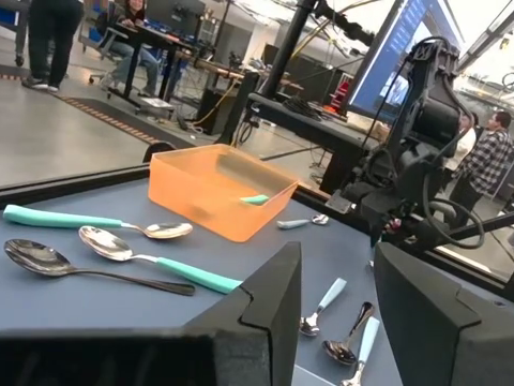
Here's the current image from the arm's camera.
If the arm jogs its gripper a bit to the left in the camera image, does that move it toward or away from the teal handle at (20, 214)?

toward

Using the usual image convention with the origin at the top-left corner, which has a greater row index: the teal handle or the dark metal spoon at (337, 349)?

the dark metal spoon

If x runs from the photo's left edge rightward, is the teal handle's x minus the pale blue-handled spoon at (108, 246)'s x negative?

yes

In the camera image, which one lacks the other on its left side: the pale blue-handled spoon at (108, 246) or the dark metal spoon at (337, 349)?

the pale blue-handled spoon

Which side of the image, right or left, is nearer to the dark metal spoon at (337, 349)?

right

